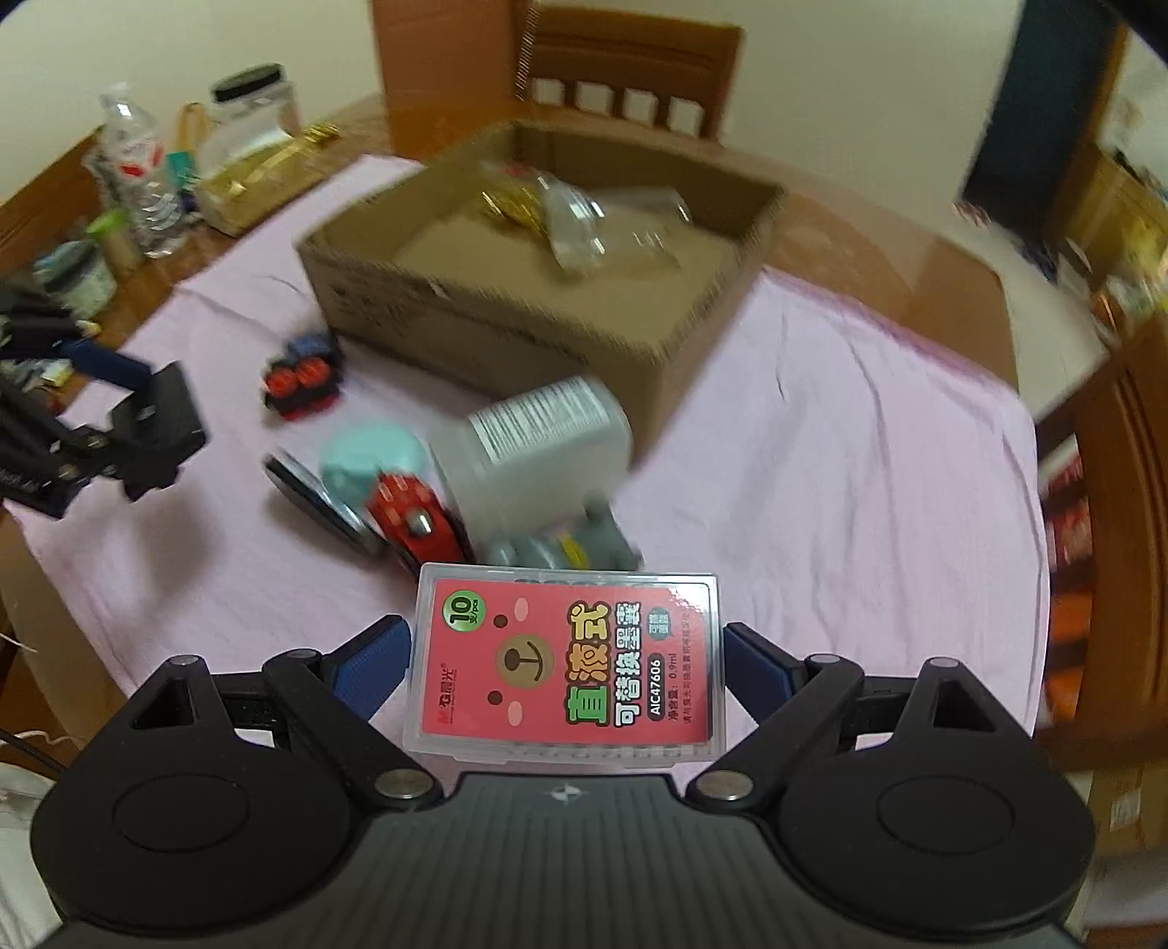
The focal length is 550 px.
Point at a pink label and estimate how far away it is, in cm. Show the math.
Location: (553, 663)
Endpoints: (427, 660), (709, 665)
Size in the image = √((709 - 427)² + (665 - 660)²) = 282 px
True size ≈ 7.0 cm
Depth = focal length · true size / size in the image = 550 · 7.0 / 282 = 13.7 cm
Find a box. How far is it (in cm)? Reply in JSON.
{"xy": [464, 298], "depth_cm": 25.3}
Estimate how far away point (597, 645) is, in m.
0.131
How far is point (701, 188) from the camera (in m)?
0.372
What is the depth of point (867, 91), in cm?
125.4
